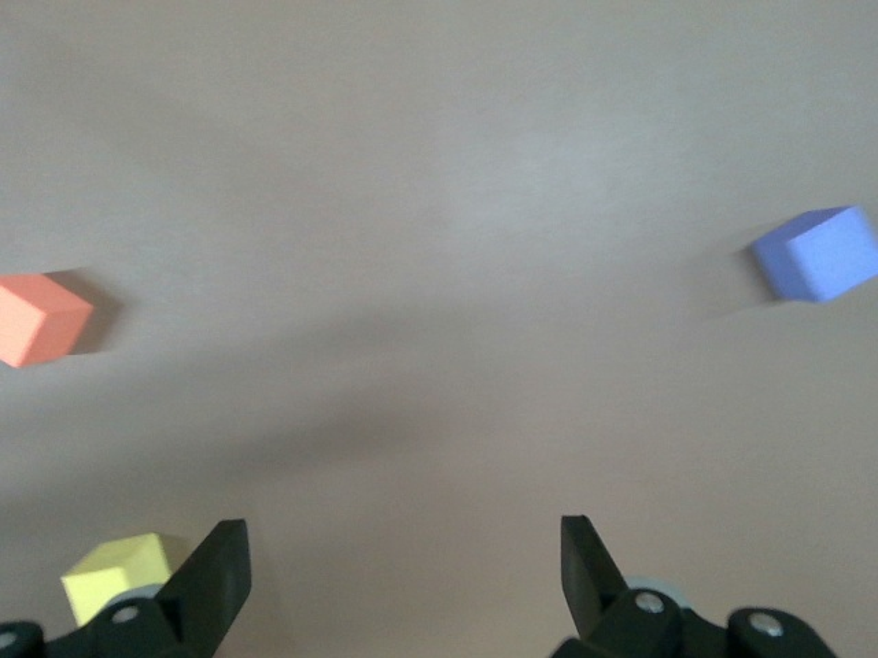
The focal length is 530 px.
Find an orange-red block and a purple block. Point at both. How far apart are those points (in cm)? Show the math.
Orange-red block: at (44, 318), depth ≈ 45.5 cm
Purple block: at (821, 254), depth ≈ 43.5 cm
Difference across the image ≈ 66.0 cm
Depth difference = 45.5 - 43.5 = 2.0 cm
Total distance = √(difference across the image² + depth difference²) = √(66.0² + 2.0²) = 66.0 cm
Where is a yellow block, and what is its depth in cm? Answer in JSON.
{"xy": [124, 565], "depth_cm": 49.1}
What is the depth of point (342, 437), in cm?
53.1
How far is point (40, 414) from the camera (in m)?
0.534
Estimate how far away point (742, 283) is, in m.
0.499
